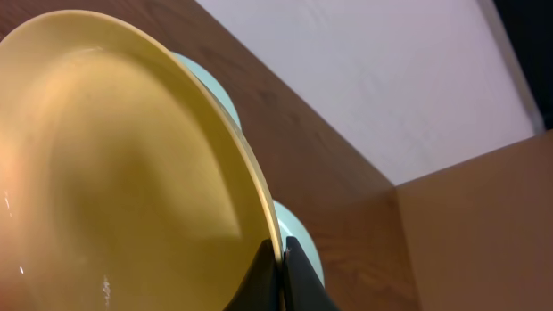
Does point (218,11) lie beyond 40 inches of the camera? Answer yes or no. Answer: No.
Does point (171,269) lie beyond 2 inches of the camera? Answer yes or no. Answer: Yes.
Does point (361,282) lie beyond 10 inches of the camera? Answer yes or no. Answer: Yes.
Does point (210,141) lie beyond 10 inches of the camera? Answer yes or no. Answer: No.
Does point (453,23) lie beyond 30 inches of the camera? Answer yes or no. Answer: No.
